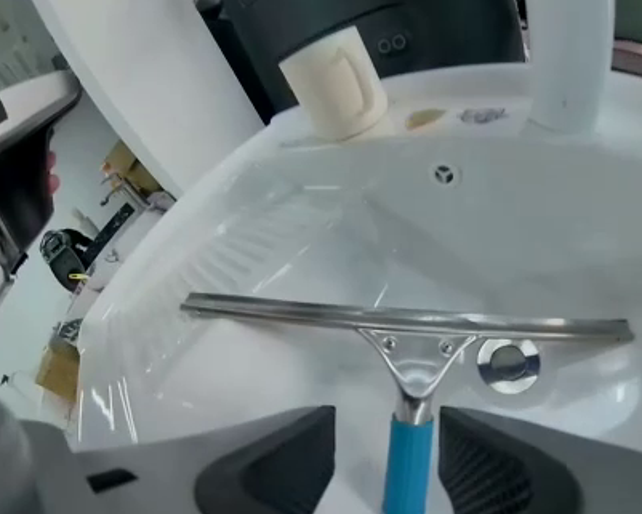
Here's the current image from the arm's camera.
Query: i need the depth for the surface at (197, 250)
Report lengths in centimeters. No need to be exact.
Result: It's 33 centimeters away.
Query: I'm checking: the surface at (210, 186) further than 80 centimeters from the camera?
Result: no
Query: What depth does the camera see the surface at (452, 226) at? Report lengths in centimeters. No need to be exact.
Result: I'd say 20 centimeters.
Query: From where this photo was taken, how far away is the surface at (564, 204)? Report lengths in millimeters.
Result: Somewhere near 115 millimeters.
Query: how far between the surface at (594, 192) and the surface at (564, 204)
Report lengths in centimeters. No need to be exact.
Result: approx 2 centimeters
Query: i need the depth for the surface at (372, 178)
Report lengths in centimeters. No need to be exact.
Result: Its depth is about 24 centimeters.
